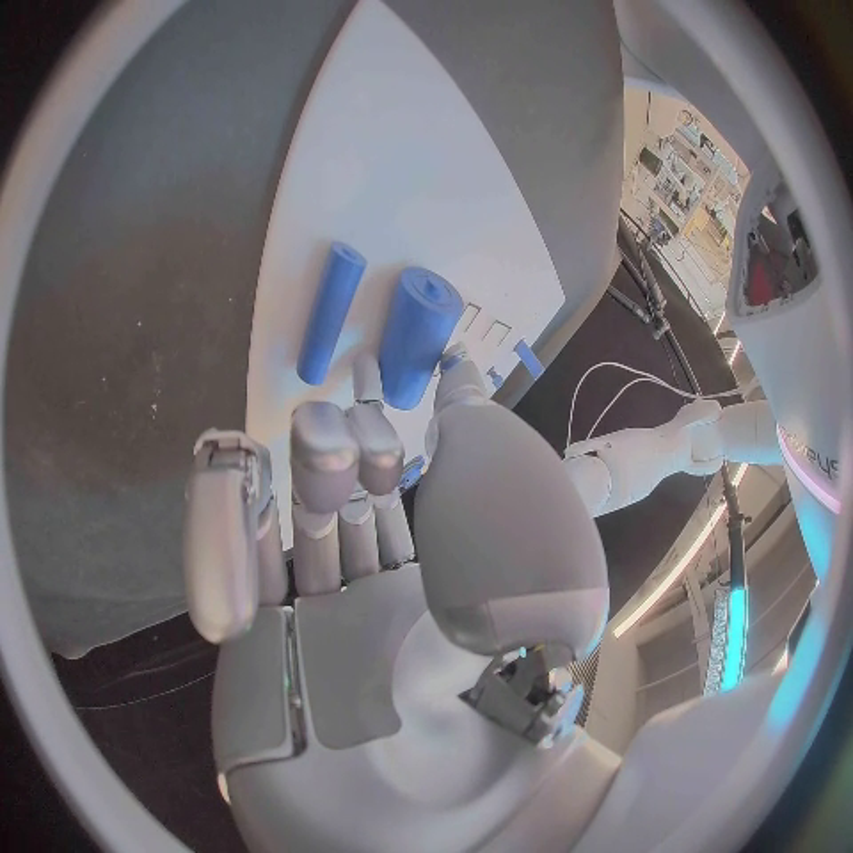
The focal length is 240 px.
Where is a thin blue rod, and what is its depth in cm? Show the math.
Location: (331, 311)
Opposite edges: (306, 382), (351, 248)
Size in pixels = √((351 − 306)² + (382 − 248)²) = 141 px
Actual size ≈ 4.9 cm
Depth = focal length × actual size ÷ size in pixels = 240 × 4.9 ÷ 141 = 8.3 cm
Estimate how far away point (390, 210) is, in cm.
8.1
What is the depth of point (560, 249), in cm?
19.2
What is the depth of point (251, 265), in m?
0.066
